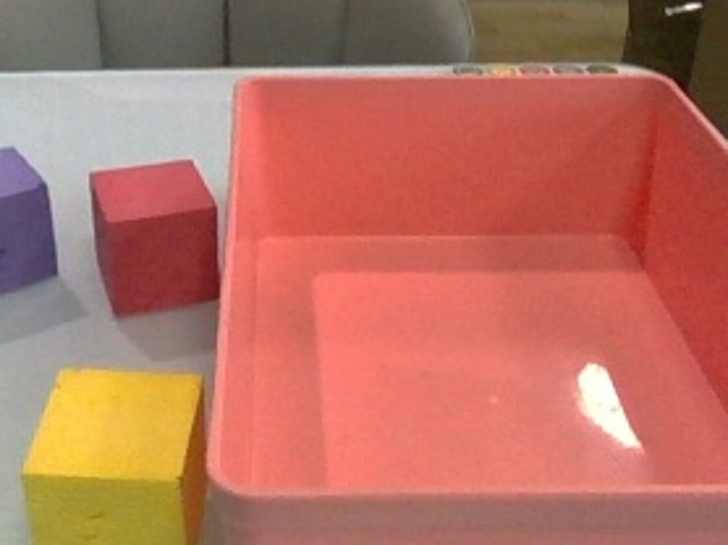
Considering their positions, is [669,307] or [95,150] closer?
[669,307]

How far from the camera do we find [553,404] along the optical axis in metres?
0.519

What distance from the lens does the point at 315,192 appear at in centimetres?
62.1

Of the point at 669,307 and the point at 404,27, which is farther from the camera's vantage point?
the point at 404,27

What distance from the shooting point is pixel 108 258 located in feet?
1.803

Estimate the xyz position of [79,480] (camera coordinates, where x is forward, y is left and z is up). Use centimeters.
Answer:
(37.2, 10.3, -7.5)

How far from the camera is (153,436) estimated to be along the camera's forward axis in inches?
15.37

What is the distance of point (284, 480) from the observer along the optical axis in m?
0.465

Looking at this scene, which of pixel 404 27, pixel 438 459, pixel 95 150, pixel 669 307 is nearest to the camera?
pixel 438 459

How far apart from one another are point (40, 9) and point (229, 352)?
692 millimetres

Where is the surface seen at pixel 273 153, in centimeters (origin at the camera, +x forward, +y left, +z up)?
(60.6, 5.3, 7.0)

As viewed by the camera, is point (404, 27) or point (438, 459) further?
point (404, 27)

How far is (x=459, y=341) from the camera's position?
0.557m

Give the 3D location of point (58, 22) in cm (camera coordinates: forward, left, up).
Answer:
(97.4, 29.5, 24.3)

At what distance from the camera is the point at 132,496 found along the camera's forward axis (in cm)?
37.5

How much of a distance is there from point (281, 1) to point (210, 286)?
0.542 metres

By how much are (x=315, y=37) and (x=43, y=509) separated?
735mm

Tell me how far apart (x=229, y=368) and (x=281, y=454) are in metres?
0.119

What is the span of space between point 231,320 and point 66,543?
0.105 m

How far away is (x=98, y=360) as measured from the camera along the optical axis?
532 mm

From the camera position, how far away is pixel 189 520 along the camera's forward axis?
39.2 centimetres

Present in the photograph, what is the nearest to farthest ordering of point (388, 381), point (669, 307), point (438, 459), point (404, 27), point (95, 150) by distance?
point (438, 459) → point (388, 381) → point (669, 307) → point (95, 150) → point (404, 27)
